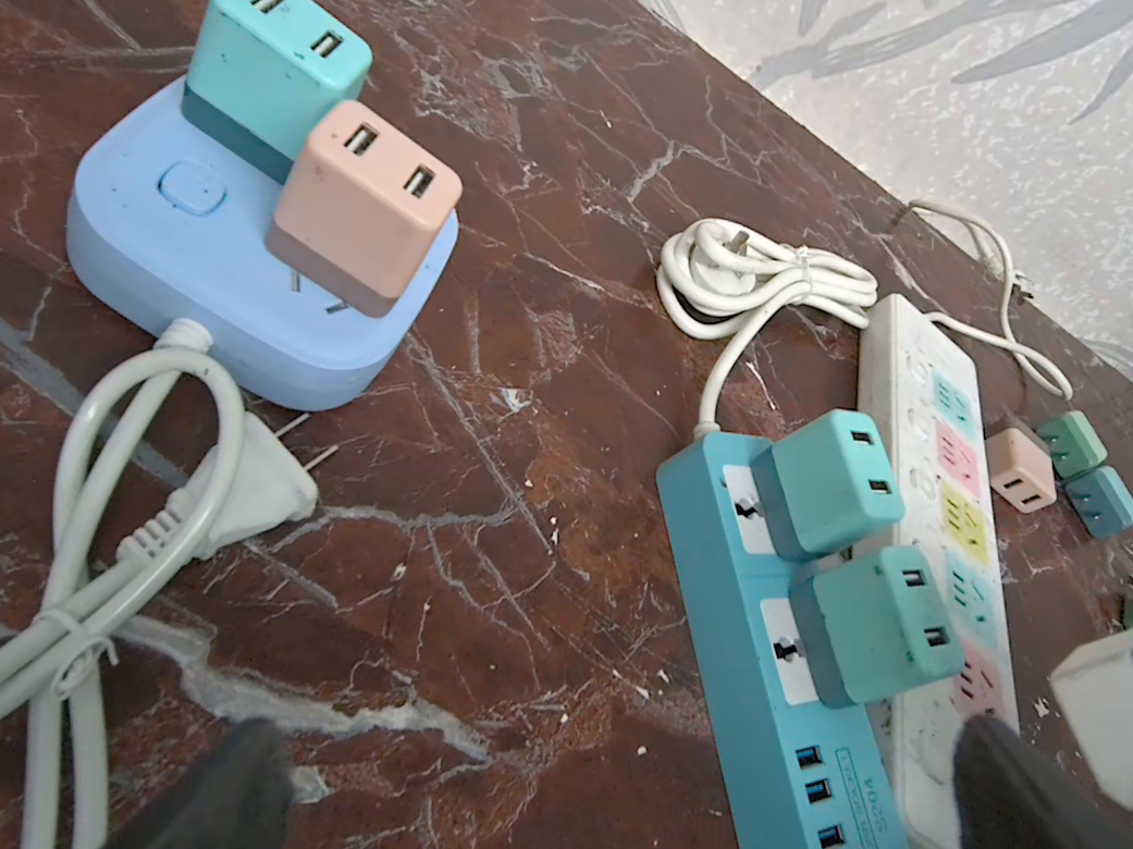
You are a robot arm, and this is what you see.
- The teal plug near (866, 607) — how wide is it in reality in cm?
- roughly 4.9 centimeters
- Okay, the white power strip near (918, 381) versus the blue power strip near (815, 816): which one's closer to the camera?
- the blue power strip
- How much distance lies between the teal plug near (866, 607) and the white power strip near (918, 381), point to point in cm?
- roughly 21.1 centimeters
